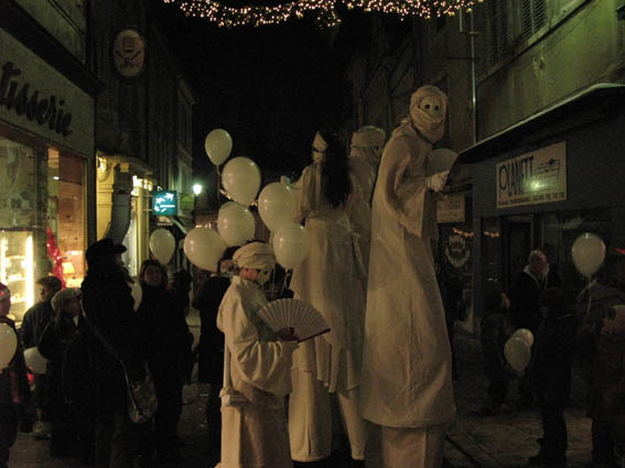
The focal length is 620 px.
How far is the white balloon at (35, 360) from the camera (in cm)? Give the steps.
Edge pixels: (35, 346), (35, 374)
Real size ≈ 27.2 cm
Apparent size = 374 − 346 = 28 px
Distance = focal length × real size / apparent size = 620 × 27.2 / 28 = 602.3 cm
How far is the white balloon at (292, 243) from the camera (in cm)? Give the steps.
Edge pixels: (290, 222), (290, 270)
Real size ≈ 32.5 cm
Apparent size = 270 − 222 = 48 px
Distance = focal length × real size / apparent size = 620 × 32.5 / 48 = 419.8 cm
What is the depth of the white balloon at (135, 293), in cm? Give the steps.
Edge pixels: (133, 280), (138, 308)
Real size ≈ 26.4 cm
Apparent size = √((138 − 133)² + (308 − 280)²) = 28 px
Distance = focal length × real size / apparent size = 620 × 26.4 / 28 = 584.6 cm
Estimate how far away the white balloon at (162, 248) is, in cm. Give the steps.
Edge pixels: (162, 228), (162, 264)
Real size ≈ 39.7 cm
Apparent size = 264 − 228 = 36 px
Distance = focal length × real size / apparent size = 620 × 39.7 / 36 = 683.7 cm
